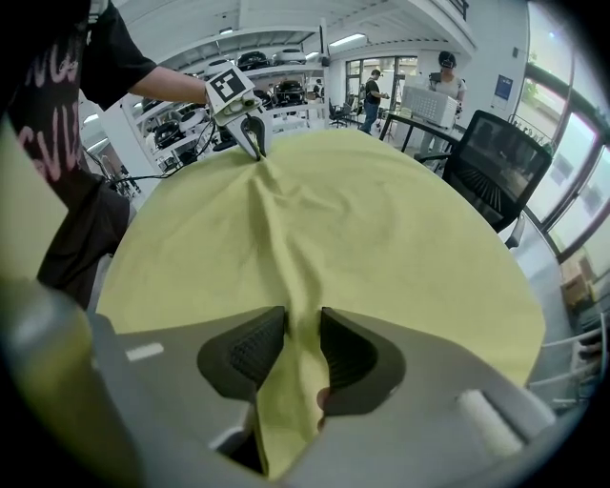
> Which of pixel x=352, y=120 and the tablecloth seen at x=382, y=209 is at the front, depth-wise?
the tablecloth seen at x=382, y=209
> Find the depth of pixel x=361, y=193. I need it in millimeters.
207 mm
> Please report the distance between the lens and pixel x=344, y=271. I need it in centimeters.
13.7 cm
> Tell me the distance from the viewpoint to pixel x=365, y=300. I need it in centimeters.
11.9 cm
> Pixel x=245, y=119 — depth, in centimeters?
23.7 cm
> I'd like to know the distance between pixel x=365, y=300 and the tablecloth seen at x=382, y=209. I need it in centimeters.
12.7 cm
